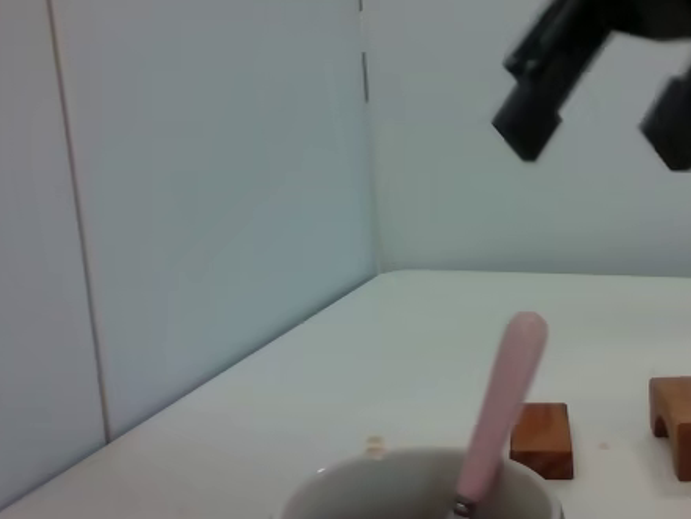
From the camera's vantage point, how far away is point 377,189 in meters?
0.899

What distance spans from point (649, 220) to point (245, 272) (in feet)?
1.156

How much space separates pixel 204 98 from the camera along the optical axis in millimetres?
642

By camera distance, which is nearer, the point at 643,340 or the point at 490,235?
the point at 643,340

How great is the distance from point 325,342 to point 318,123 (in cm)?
19.1

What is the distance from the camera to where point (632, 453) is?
1.592 ft

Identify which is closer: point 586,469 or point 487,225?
point 586,469

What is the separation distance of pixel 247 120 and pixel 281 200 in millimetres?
77

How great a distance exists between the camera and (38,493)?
19.96 inches

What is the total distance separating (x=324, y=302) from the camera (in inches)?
31.90

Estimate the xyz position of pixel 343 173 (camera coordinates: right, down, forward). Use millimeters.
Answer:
(-2, -75, 838)

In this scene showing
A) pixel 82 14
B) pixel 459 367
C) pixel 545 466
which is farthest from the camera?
pixel 459 367

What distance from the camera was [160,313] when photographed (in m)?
0.607

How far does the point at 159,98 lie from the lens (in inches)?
23.55

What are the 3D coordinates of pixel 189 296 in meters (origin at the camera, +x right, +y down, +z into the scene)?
(-0.104, 0.025, 0.635)

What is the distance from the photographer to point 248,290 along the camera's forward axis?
2.305ft

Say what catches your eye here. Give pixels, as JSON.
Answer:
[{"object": "spoon", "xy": [498, 406]}]

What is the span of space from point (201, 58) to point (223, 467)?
0.277 meters
